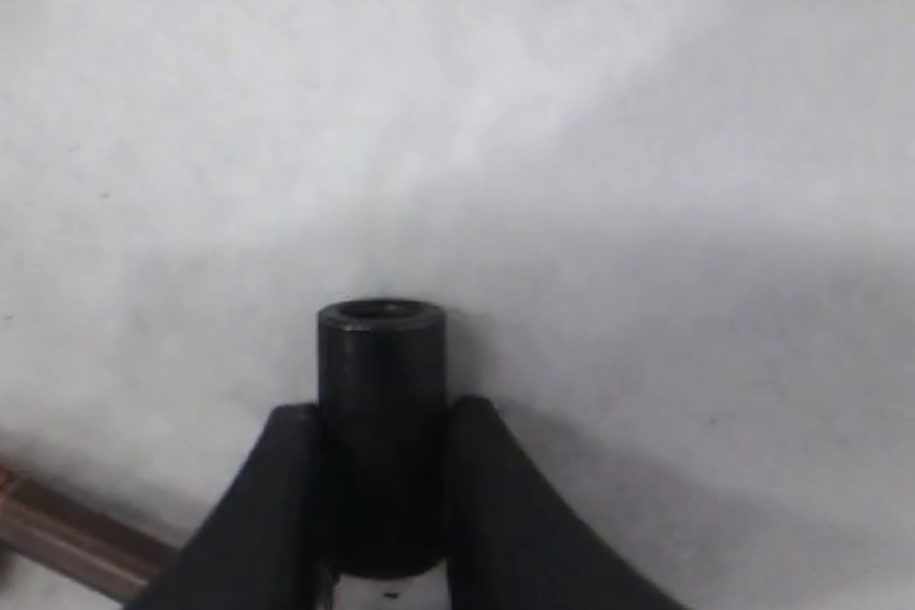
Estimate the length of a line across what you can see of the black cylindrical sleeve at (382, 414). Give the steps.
Actual size ≈ 3.6 cm
Edge pixels: (382, 299), (382, 578)
Size in pixels = 578 - 299 = 279 px
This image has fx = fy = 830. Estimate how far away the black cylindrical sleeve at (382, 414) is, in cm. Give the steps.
Depth = focal length * actual size / size in pixels = 830 * 3.6 / 279 = 10.7 cm
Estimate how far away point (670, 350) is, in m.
0.115
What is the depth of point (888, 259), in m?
0.111
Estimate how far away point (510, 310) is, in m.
0.118
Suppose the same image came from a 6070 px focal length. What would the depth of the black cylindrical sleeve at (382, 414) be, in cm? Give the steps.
Depth = focal length * actual size / size in pixels = 6070 * 3.6 / 279 = 78.3 cm
